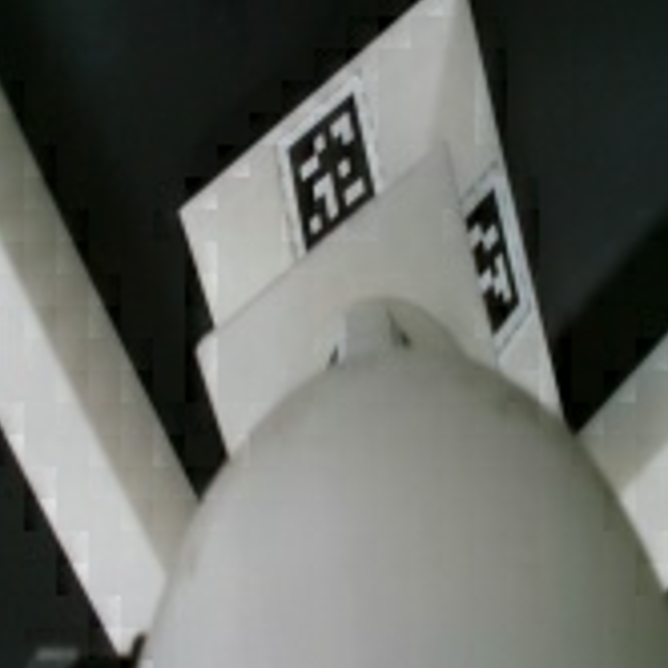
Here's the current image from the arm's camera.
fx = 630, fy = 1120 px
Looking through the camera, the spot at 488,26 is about 17 centimeters away.
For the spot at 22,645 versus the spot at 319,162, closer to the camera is the spot at 319,162.
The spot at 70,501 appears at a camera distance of 17 centimeters.
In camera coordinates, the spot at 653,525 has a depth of 16 centimeters.
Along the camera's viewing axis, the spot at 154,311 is 19 centimeters out.
